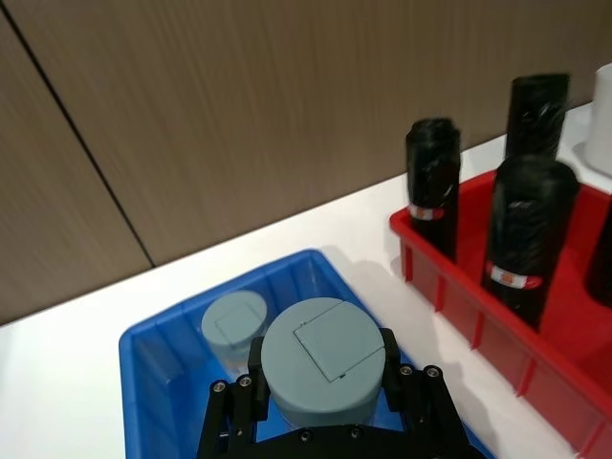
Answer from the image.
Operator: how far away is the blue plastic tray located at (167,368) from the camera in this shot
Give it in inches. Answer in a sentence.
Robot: In this image, the depth of the blue plastic tray located at (167,368) is roughly 12.7 in.
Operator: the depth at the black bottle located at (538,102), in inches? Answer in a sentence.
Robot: Judging by eye, the black bottle located at (538,102) is 12.3 in from the camera.
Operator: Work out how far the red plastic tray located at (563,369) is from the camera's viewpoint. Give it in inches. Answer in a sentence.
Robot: From the lens, the red plastic tray located at (563,369) is about 8.4 in away.
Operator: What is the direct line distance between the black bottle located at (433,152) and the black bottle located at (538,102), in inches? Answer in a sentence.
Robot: The segment joining the black bottle located at (433,152) and the black bottle located at (538,102) has a length of 4.4 in.
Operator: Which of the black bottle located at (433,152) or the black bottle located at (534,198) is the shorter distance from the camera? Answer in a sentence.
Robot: Looking at the black bottle located at (433,152) and the black bottle located at (534,198), the camera sits closer to the black bottle located at (534,198).
